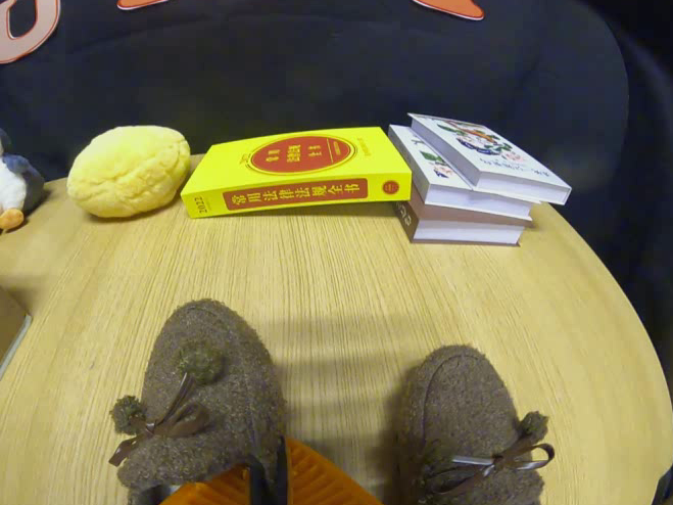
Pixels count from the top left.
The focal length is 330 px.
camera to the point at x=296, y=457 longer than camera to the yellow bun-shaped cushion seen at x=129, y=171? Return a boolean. False
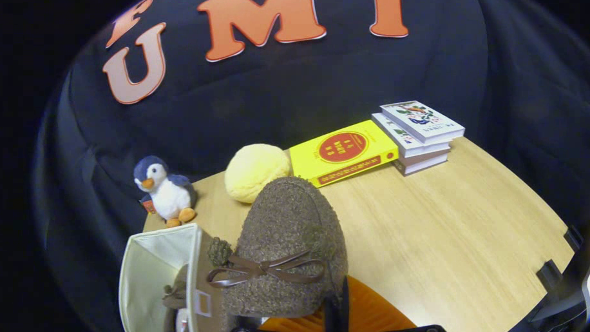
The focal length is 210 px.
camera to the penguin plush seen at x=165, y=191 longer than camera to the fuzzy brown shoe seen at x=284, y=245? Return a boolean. True
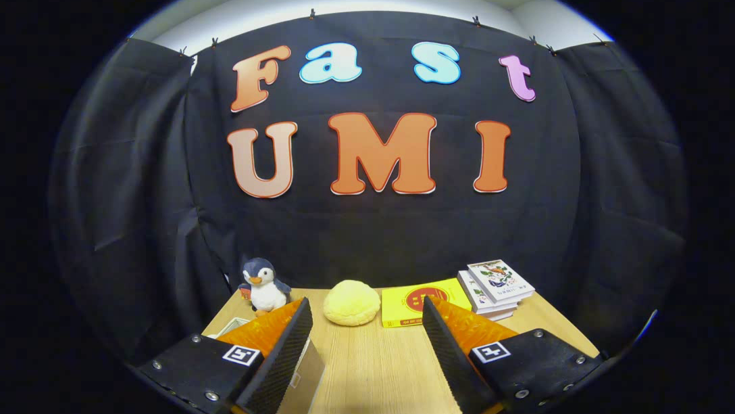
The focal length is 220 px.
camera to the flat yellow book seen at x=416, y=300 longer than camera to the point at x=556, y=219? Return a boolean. False
